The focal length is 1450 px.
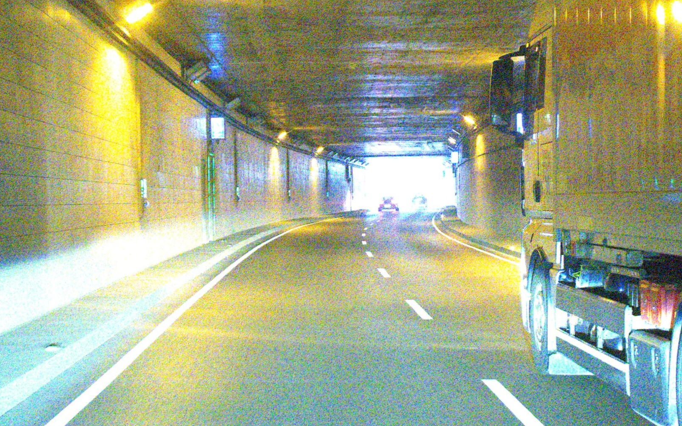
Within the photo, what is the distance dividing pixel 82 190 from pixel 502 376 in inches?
282

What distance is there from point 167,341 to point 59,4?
4055mm

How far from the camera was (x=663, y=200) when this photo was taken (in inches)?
325

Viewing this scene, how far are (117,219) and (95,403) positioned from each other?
33.4ft

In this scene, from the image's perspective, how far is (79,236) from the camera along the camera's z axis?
17165 mm

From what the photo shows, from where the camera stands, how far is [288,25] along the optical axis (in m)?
26.3

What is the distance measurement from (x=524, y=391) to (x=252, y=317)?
687 cm

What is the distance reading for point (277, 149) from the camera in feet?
208

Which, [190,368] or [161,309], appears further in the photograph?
[161,309]

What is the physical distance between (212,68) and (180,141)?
428 cm

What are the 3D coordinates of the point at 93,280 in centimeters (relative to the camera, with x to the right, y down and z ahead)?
(-312, 85, 1819)

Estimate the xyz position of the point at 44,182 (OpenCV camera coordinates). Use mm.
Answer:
(-3114, -315, 15128)

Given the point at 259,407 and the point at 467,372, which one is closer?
the point at 259,407

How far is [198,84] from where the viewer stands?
32.6 metres

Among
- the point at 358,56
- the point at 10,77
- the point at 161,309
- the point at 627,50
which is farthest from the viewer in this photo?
the point at 358,56

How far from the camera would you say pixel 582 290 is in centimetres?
1129

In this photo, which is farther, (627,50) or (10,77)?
(10,77)

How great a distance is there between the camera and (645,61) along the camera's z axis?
855 centimetres

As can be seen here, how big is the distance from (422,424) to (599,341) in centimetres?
203

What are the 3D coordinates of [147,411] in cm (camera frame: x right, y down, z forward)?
(-134, 137, 1005)

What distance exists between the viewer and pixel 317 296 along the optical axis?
21044mm

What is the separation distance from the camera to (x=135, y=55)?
2253 centimetres

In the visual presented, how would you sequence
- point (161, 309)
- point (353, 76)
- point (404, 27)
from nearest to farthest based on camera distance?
point (161, 309) < point (404, 27) < point (353, 76)
